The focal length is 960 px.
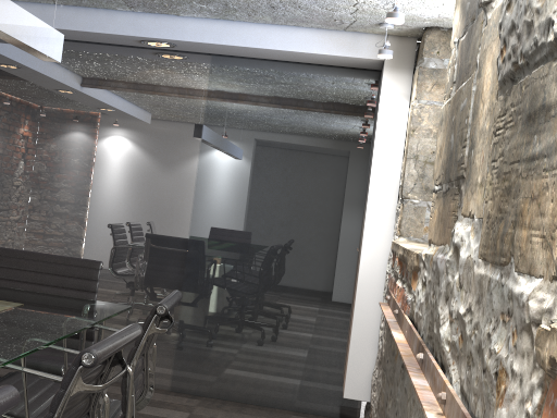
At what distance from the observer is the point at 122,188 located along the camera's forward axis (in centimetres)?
575

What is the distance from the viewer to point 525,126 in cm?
167

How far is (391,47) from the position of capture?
524cm

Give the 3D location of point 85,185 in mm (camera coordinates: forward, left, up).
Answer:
(5764, 1168, 141)

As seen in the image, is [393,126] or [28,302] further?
[393,126]

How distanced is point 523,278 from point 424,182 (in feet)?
11.1

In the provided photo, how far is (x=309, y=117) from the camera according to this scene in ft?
18.5

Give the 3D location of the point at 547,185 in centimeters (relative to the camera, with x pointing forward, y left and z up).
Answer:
(143, -38, 3)

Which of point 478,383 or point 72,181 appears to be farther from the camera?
point 72,181

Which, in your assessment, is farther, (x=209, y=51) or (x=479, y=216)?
(x=209, y=51)

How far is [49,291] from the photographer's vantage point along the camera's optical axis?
4064 mm

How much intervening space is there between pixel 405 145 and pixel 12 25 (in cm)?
261

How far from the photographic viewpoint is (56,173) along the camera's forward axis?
5778 mm

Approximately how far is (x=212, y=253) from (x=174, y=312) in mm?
427

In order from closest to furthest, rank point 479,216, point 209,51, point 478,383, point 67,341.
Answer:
point 478,383
point 479,216
point 67,341
point 209,51

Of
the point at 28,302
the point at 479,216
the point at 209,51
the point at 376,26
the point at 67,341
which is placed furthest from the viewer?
the point at 209,51

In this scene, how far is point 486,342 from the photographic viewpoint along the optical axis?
1750mm

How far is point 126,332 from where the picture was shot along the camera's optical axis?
2.22 m

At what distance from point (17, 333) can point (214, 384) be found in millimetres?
3048

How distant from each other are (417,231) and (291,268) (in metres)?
0.99

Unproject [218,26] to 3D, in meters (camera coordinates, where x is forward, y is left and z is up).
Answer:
(5.30, 0.33, 1.01)

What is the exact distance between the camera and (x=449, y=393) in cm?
197

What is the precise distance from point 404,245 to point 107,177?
2241 millimetres
